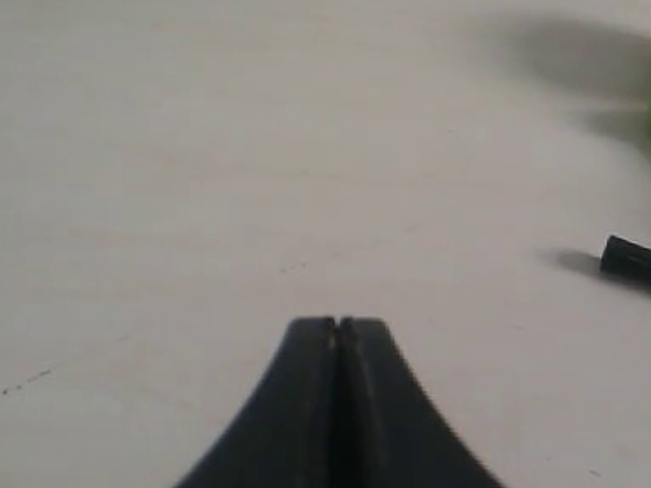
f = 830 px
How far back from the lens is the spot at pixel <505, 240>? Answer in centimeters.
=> 41.1
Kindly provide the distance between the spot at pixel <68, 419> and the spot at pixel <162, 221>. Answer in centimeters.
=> 11.3
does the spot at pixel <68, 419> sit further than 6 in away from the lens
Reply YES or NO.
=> YES
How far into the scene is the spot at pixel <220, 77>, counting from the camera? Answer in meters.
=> 0.503
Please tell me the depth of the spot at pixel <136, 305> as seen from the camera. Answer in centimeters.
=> 35.9
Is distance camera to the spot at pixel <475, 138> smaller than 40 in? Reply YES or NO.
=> YES
